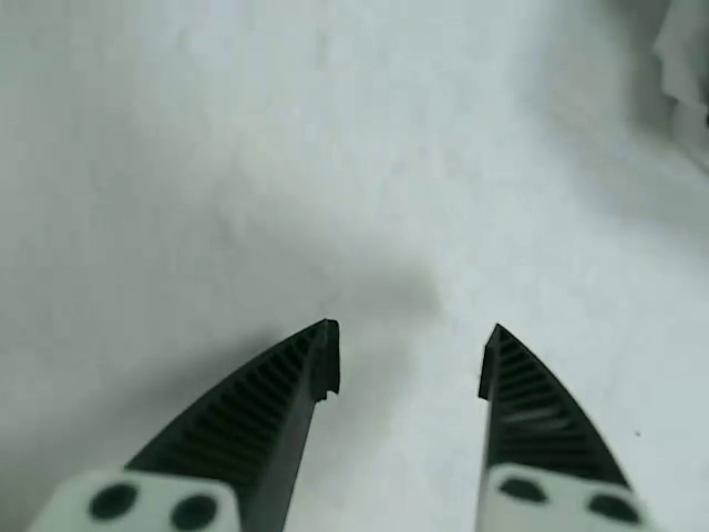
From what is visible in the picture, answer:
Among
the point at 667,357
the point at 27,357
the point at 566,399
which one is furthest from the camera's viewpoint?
the point at 667,357

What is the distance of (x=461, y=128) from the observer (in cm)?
14.8

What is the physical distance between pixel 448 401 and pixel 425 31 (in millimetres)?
108

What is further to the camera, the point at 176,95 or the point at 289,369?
the point at 176,95

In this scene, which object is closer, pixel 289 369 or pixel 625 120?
pixel 289 369

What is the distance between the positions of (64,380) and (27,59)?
0.082 m

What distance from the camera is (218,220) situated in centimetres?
13.4

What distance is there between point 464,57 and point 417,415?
0.106m

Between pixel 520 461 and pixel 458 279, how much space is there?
6.9 centimetres

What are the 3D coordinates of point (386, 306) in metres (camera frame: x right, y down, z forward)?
(0.006, 0.011, 0.141)

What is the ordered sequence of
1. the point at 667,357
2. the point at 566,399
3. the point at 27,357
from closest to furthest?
the point at 566,399 → the point at 27,357 → the point at 667,357

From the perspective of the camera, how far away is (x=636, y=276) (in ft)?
0.513

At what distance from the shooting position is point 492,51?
0.498 ft

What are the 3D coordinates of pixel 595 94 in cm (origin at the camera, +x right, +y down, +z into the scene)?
(7.2, -5.4, 15.7)

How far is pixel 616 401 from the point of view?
0.500ft

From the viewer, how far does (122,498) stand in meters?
0.074

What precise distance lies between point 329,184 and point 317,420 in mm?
65

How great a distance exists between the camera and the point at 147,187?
0.131 m

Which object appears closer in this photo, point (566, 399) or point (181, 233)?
point (566, 399)

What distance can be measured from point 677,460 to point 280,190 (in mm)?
146

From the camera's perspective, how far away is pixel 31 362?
0.404 feet

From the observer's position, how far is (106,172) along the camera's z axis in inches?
5.09

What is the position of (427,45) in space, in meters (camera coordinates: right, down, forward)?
(0.018, -0.065, 0.148)
